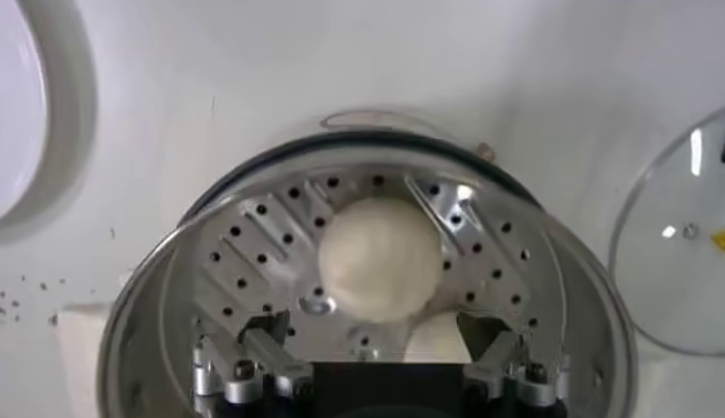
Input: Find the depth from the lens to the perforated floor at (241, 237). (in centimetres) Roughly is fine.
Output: 29 cm
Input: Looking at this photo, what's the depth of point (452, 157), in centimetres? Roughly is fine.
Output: 23 cm
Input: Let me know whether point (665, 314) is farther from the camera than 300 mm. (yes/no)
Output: Yes
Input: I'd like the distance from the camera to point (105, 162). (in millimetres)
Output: 403 mm
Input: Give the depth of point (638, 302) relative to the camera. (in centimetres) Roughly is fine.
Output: 49 cm
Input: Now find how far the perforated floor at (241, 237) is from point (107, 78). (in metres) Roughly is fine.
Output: 0.21 m
